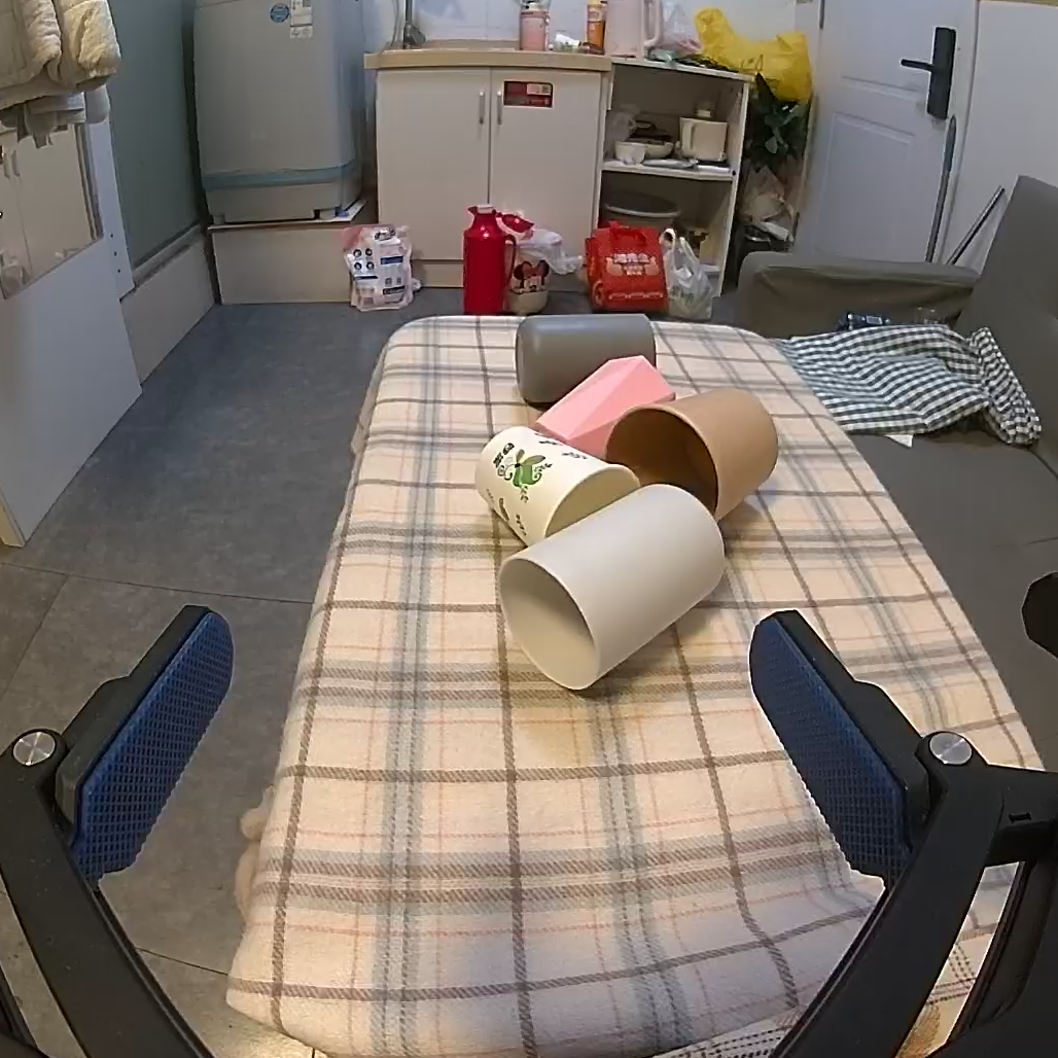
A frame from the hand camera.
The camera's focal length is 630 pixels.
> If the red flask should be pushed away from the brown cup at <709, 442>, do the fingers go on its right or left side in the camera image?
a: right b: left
a
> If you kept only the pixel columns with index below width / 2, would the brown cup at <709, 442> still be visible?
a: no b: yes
a
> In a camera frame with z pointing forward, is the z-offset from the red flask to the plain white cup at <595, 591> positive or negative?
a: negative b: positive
a
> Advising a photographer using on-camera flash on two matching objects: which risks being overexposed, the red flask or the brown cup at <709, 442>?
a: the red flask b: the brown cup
b
